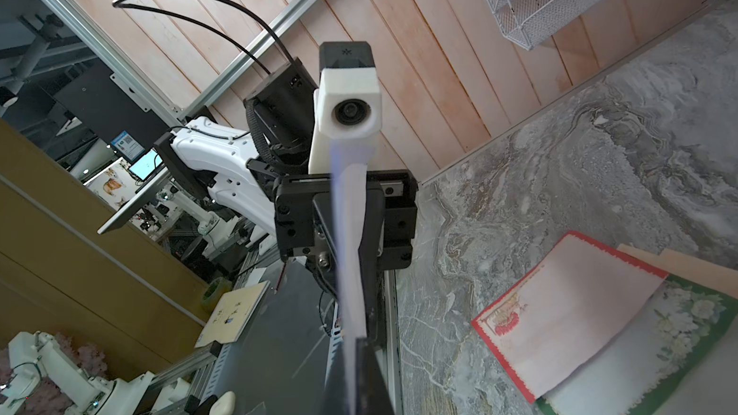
Question: Next: overall length of the stationery sheet @ x=562, y=312.
Answer: 7.0 in

